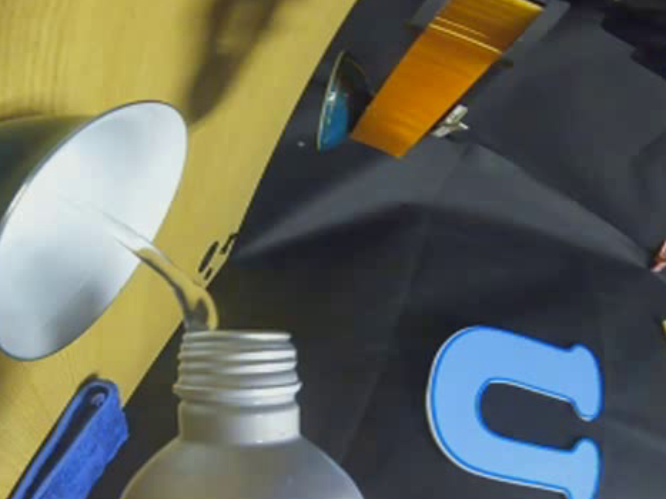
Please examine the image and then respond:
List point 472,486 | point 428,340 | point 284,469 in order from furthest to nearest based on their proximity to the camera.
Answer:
point 428,340, point 472,486, point 284,469

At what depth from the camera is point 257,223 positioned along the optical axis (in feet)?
2.120

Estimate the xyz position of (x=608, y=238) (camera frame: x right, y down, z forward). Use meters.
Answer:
(0.449, -0.052, 0.645)

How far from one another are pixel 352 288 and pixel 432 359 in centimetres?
15.3

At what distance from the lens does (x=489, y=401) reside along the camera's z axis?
54.0 centimetres

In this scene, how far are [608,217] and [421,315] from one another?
1.286 ft

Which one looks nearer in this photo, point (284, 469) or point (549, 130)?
point (284, 469)

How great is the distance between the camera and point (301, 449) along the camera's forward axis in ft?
0.281

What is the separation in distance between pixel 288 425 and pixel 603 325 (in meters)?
0.674

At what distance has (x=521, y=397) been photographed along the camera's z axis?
54.6cm

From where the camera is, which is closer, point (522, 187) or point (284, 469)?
point (284, 469)

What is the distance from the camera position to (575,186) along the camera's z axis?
67.5cm

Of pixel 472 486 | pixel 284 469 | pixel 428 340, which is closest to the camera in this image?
pixel 284 469

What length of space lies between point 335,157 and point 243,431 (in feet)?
2.098

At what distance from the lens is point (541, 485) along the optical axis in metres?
0.478

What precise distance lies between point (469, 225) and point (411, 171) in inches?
5.01

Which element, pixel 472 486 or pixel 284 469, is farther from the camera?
pixel 472 486

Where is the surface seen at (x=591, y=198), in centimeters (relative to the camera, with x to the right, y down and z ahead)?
(43.0, -12.4, 66.8)

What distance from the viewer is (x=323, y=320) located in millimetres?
600

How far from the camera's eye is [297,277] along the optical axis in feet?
2.052

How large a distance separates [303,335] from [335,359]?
5.7 centimetres

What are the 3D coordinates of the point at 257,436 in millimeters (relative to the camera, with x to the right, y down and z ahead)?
(-14, 42, 81)

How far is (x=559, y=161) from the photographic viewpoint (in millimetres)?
688
